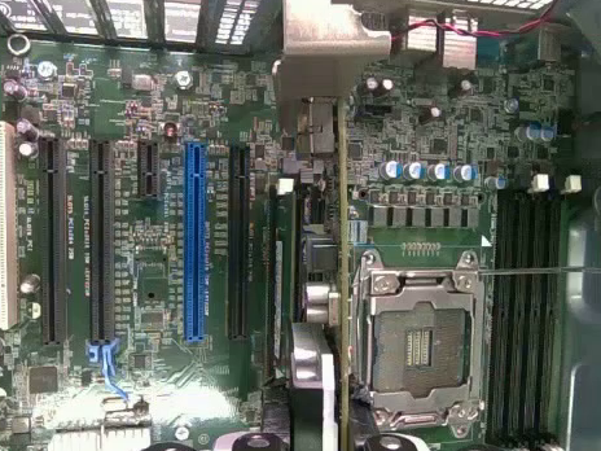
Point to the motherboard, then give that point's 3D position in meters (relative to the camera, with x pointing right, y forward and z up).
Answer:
[143,267], at (-0.076, 0.243, -0.020)

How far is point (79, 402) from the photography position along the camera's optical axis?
237 millimetres

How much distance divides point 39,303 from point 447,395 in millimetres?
203

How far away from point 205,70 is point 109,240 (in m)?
0.09

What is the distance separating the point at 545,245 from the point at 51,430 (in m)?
0.26

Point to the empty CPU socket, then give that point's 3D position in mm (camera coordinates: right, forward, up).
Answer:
[415, 338], at (57, 253, -57)

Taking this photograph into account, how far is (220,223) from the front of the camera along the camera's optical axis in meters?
0.25

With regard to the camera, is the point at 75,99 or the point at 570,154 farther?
the point at 570,154

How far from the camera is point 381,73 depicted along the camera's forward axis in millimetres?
251

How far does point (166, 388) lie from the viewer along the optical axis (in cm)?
24.7

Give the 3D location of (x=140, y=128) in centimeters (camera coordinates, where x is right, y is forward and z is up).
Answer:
(-7.6, 24.2, 4.6)

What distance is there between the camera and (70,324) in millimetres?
235

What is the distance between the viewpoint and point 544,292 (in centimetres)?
25.8

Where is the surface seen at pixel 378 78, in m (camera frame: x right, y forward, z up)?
(0.038, 0.251, 0.071)

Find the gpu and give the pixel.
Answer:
(317, 320)

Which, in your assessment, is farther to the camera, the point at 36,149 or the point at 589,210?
the point at 589,210

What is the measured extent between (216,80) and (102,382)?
156 mm

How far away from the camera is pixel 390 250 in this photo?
25.2 cm

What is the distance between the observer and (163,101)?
9.61 inches
